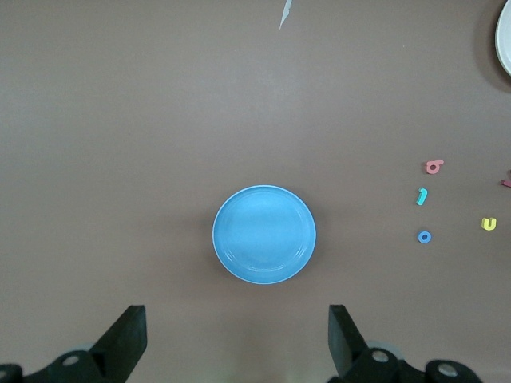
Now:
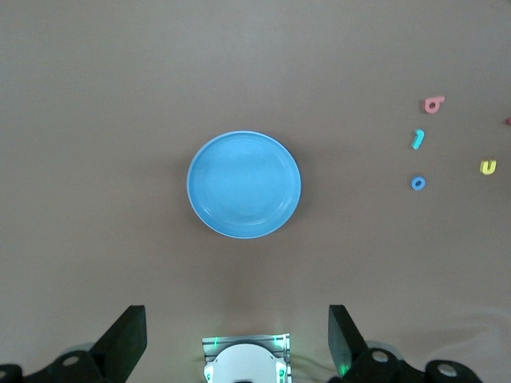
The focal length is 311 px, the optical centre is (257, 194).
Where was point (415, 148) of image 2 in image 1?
[420, 204]
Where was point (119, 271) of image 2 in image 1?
hidden
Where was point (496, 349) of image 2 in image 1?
out of view
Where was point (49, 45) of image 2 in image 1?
[107, 111]
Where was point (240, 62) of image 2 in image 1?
[265, 127]
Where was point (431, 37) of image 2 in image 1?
[428, 111]
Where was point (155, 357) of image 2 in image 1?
out of view
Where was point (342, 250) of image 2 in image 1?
[355, 300]
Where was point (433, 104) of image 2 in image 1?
[433, 166]
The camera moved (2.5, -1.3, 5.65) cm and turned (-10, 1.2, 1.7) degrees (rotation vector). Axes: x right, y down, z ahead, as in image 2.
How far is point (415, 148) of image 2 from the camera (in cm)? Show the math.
Match in image 1: (420, 204)
Lens distortion: small
Corrected for the turn = (420, 204) rotated by (10, -1.2, -1.7) degrees = (413, 145)
Shift in y = 145 − 148 = -3 px, too small to triangulate
Estimated depth ≈ 54.7 cm
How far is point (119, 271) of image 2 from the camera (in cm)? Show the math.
Match in image 1: hidden, so can't triangulate
Estimated depth ≈ 61.9 cm
